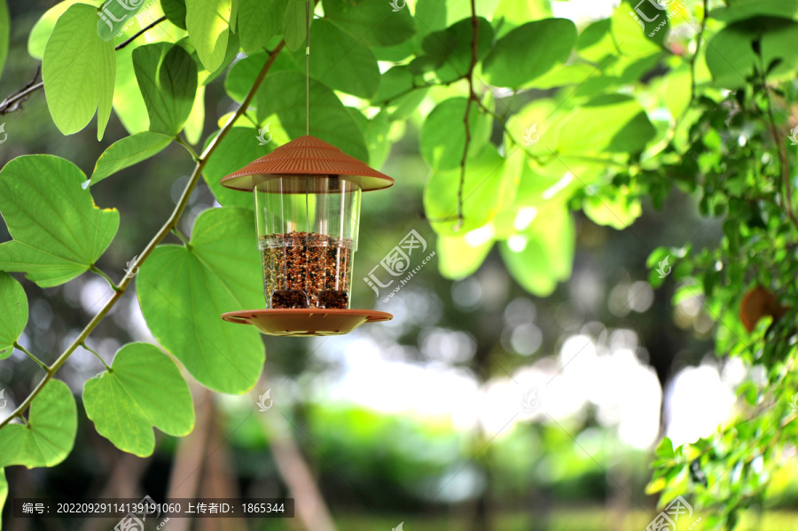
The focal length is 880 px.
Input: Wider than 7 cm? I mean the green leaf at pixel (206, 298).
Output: Yes
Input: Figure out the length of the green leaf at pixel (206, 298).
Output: Approx. 19.8 cm
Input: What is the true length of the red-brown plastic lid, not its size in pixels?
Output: Approx. 16.9 cm
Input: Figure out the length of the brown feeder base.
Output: Approx. 16.6 cm
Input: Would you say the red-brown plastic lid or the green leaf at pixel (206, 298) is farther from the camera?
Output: The green leaf
